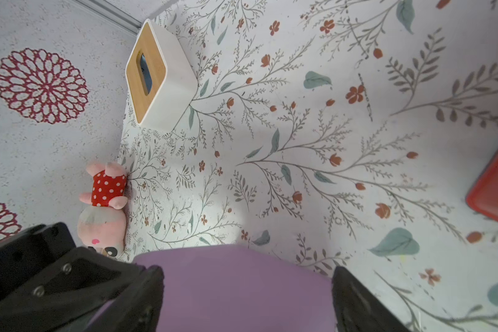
How far must the arm move sideways so the gripper is aligned with the white tissue box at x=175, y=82, in millimeters? Spell it out. one hundred twenty millimetres left
Please report the distance between the lens and the white tissue box. Give it in millimeters. Spell it out. three hundred thirty-seven millimetres
From the hand camera, give the white tissue box's vertical offset from the gripper centerline. Give it in millimeters. Spell it out. forty-four millimetres up
